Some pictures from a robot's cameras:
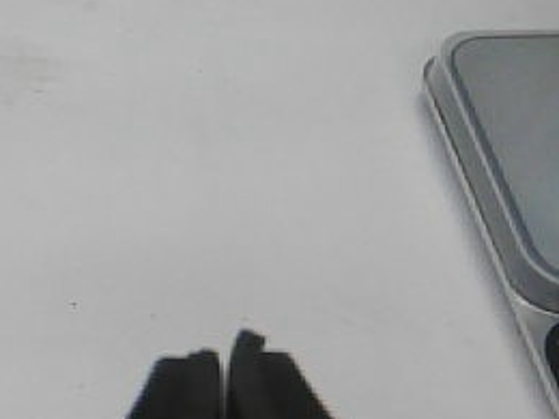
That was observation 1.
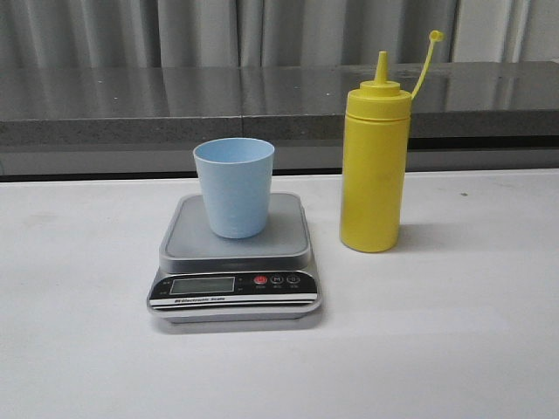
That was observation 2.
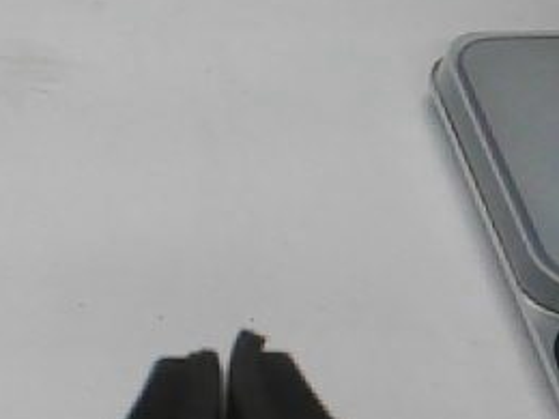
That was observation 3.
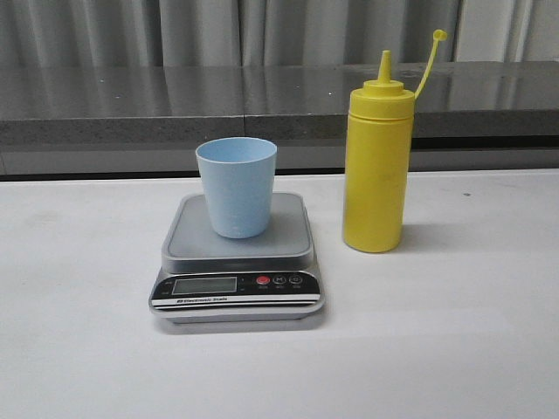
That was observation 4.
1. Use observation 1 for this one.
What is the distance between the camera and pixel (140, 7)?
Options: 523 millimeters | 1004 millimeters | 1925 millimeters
523 millimeters
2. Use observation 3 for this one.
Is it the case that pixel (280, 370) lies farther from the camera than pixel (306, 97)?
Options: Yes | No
No
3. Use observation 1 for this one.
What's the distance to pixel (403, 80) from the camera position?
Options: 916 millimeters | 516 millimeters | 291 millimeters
516 millimeters
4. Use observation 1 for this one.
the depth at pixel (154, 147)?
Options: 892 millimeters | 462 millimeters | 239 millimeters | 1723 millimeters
462 millimeters
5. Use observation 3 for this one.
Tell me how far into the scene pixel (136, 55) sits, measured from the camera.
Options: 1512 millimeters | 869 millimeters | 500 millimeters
500 millimeters
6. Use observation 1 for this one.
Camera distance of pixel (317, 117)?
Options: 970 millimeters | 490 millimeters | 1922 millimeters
490 millimeters
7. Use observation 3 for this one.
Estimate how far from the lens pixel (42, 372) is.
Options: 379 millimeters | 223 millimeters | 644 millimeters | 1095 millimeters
379 millimeters
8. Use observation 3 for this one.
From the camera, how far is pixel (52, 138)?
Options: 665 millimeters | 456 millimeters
456 millimeters
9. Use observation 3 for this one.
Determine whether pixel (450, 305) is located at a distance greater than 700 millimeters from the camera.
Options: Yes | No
No
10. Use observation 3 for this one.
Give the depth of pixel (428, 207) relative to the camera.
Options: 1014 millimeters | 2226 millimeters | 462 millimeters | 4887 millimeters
462 millimeters
